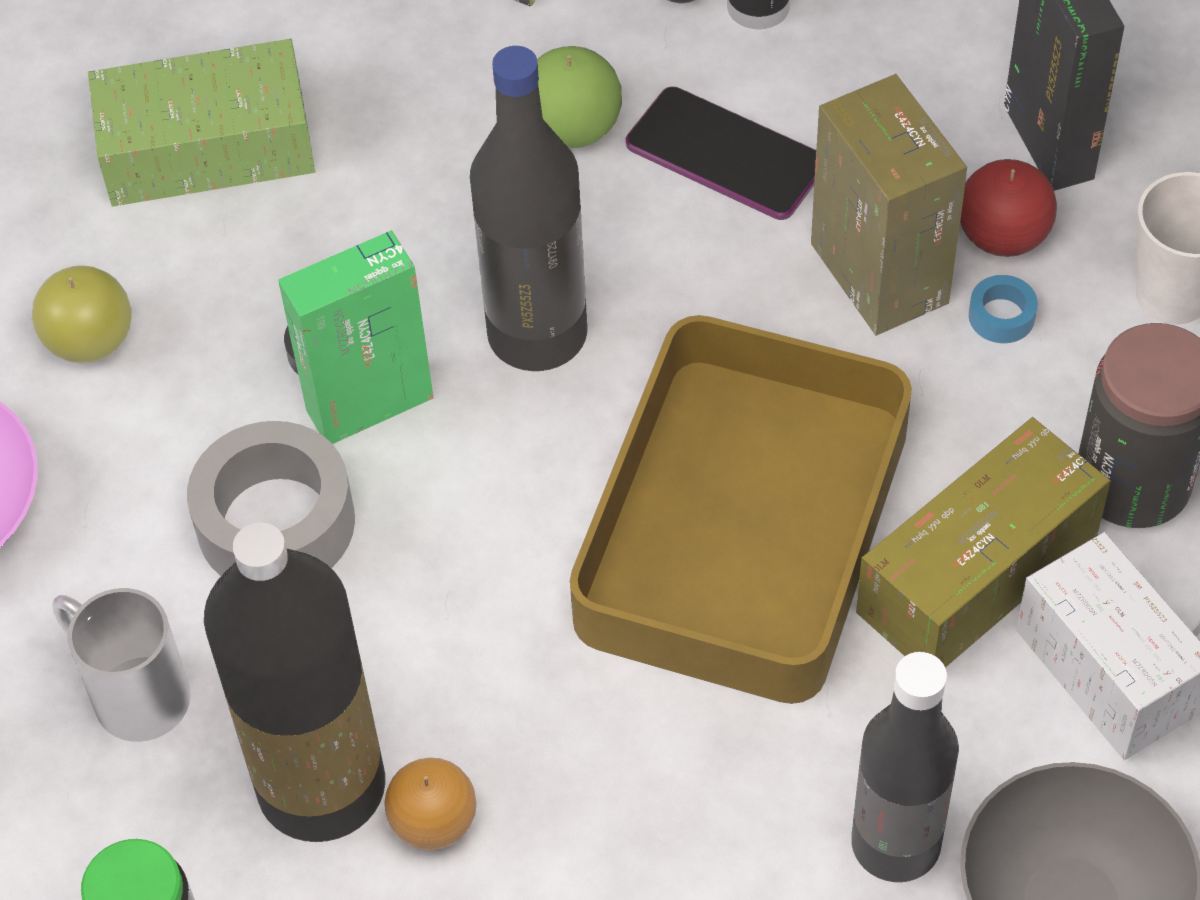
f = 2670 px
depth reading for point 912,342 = 2.0 meters
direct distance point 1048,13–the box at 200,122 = 0.6 meters
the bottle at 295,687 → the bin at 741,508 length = 0.4 meters
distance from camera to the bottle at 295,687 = 1.6 meters
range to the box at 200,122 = 2.1 meters
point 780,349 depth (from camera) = 1.9 meters
